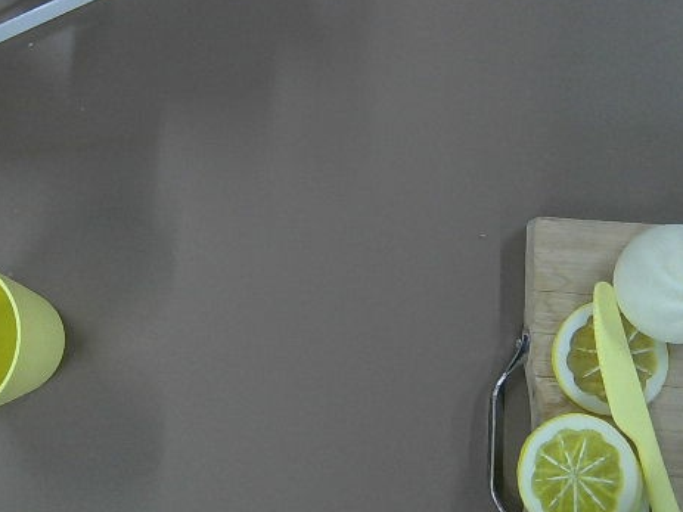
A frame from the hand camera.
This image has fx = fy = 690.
### What's the distance to the spot at pixel (599, 8) from the camera position? Roughly is fine. Reply in plain English.
It's about 410 millimetres away.

### how far is the spot at pixel (599, 8) from the spot at pixel (357, 196) in real life
Roughly is fine. Reply in plain English.
The distance is about 183 millimetres.

### From the camera's point of view, is the spot at pixel (608, 484) or the spot at pixel (522, 171) farther away? Reply in plain English.
The spot at pixel (522, 171).

### How far from the camera would you say the spot at pixel (673, 9) is? Roughly is fine. Reply in plain English.
Approximately 412 millimetres.

### Checking: how far is the spot at pixel (469, 371) from my camera right now? Roughly is fine. Reply in plain English.
I'd estimate 377 millimetres.

### What is the true 3D distance from the spot at pixel (522, 171) to the spot at pixel (469, 371)? Roughly is fine. Reply in plain English.
Just about 116 millimetres.

